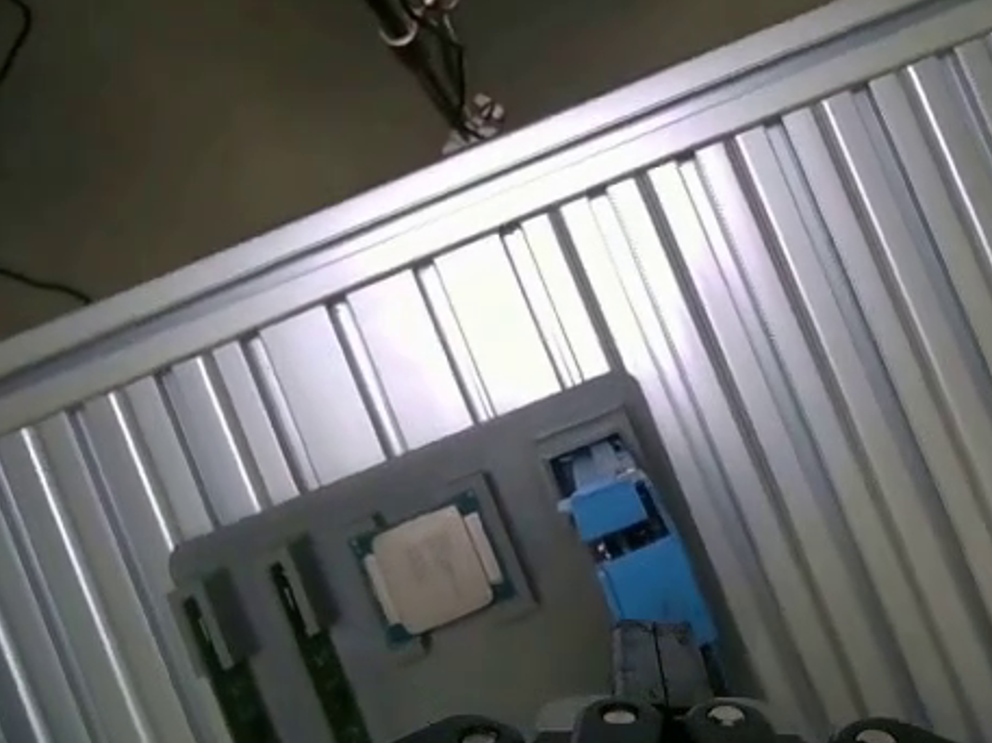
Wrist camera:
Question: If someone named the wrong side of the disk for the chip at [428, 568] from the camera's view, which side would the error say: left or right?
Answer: Right.

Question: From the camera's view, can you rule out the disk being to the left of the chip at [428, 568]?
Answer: Yes.

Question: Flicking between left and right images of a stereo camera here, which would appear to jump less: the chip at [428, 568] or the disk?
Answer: The chip.

